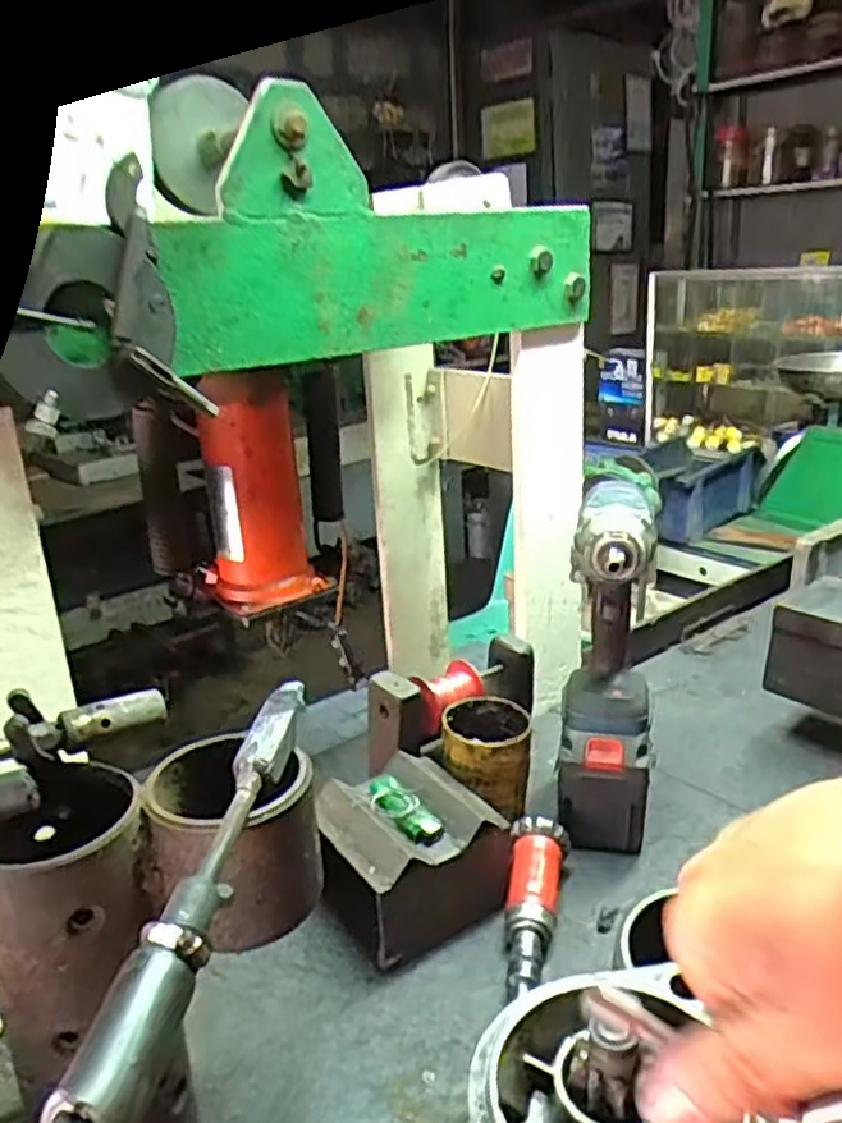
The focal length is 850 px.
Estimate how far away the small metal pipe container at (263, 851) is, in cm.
45.6
